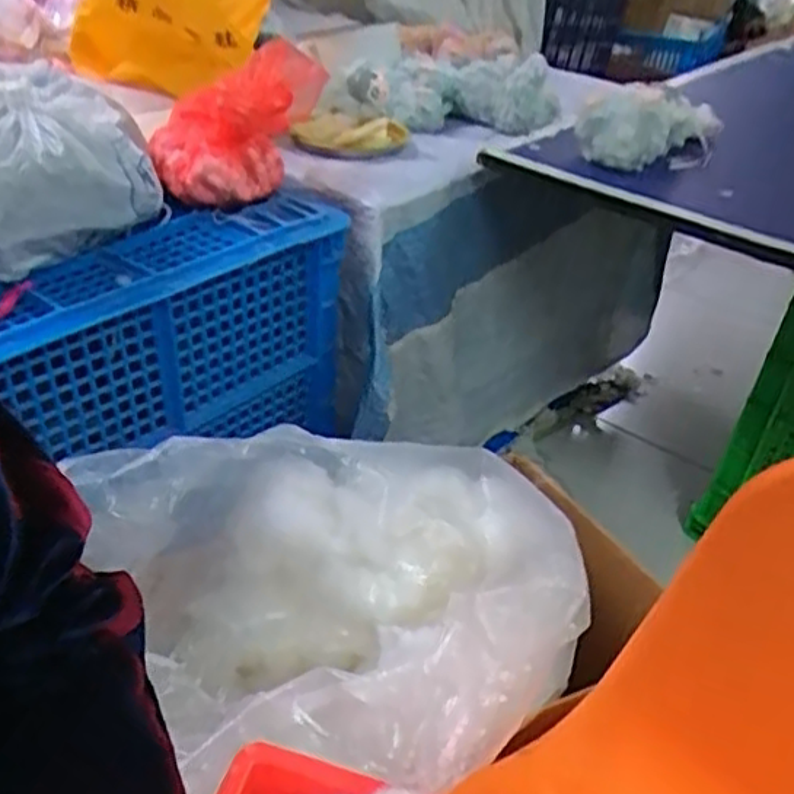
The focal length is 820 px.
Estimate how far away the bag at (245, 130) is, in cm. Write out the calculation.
Opposite edges: (161, 184), (327, 75)
Real span ≈ 19.2 cm
Span in pixels = √((327 - 161)² + (184 - 75)²) = 199 px
Distance = focal length × real span / span in pixels = 820 × 19.2 / 199 = 79.1 cm
